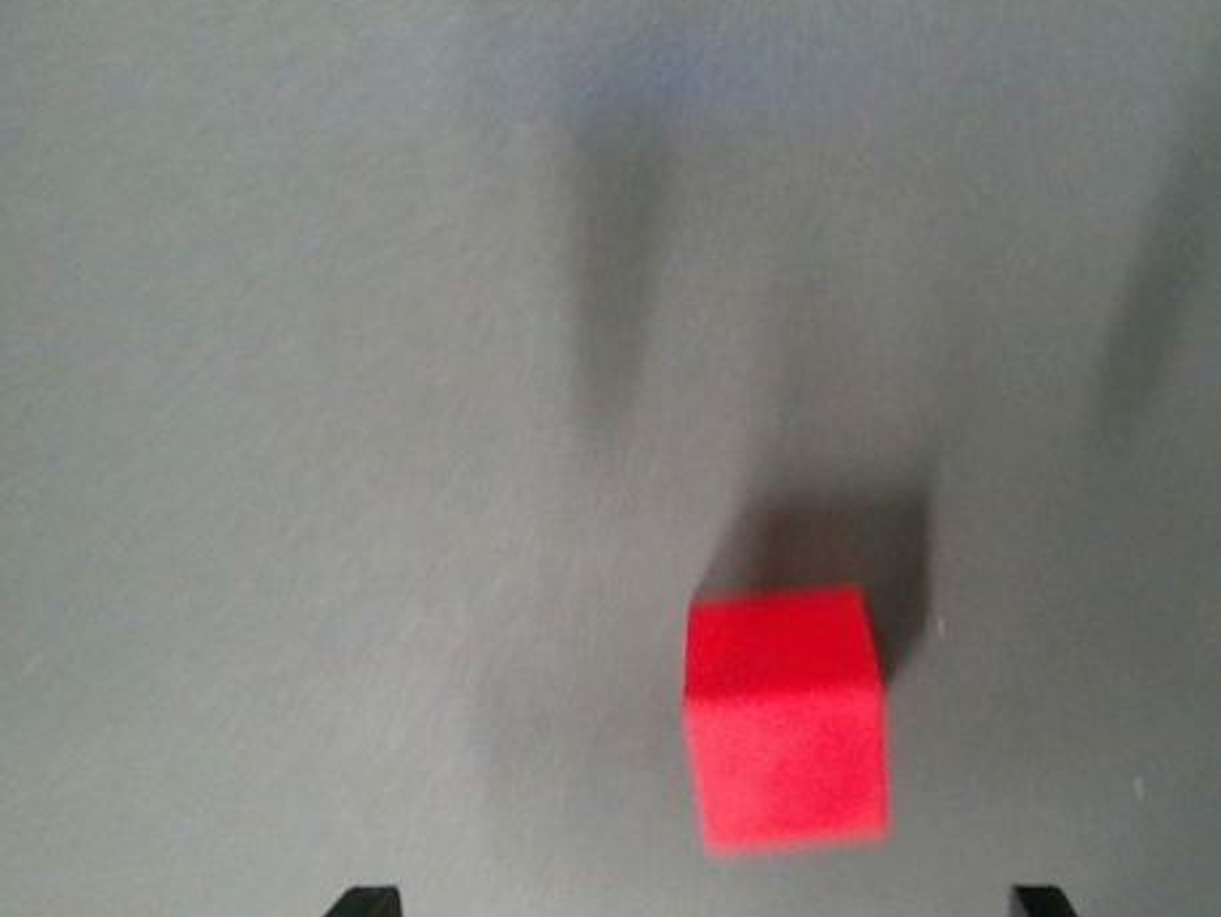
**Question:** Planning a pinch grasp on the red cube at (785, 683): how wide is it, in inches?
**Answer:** 1.3 in.

